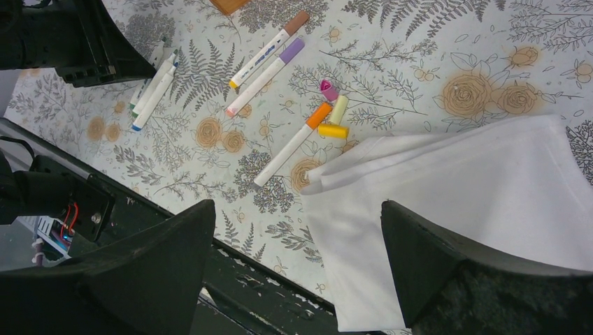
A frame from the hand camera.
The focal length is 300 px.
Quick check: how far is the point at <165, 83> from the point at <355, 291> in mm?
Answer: 360 millimeters.
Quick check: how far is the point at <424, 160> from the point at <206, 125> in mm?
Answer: 263 millimeters.
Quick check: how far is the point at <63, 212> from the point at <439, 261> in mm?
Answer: 526 millimeters.
